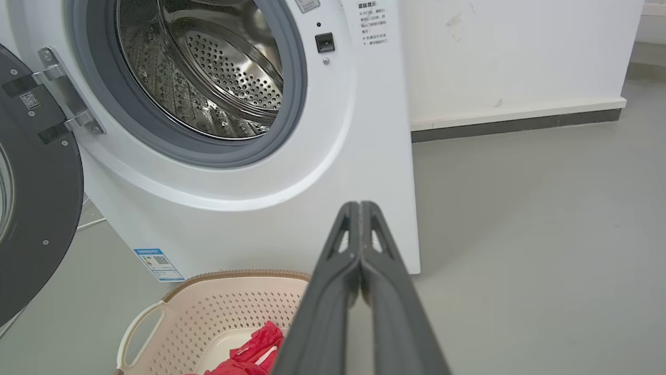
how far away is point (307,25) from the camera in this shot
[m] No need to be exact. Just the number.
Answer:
0.41
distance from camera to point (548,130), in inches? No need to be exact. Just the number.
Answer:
39
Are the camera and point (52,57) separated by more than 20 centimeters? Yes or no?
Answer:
yes
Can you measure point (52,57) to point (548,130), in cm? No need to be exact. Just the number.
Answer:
122
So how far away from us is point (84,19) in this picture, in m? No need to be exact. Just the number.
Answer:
0.45
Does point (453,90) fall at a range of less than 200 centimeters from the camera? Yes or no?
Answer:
yes
